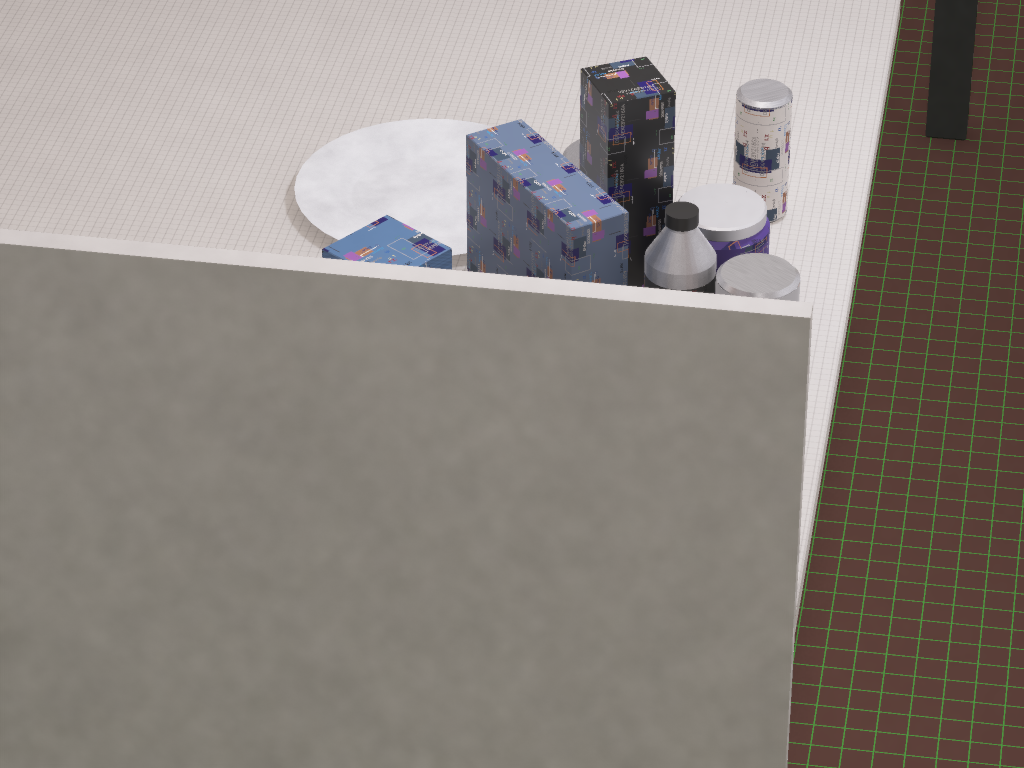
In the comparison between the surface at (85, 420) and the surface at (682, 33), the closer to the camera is the surface at (85, 420).
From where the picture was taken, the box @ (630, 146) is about 3.16 m away.
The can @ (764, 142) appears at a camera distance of 3.29 m.
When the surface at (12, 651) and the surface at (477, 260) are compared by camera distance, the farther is the surface at (477, 260).
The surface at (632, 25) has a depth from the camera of 3.67 m.
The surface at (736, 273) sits 3.07 m from the camera.
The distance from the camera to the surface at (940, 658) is 3.79 m.
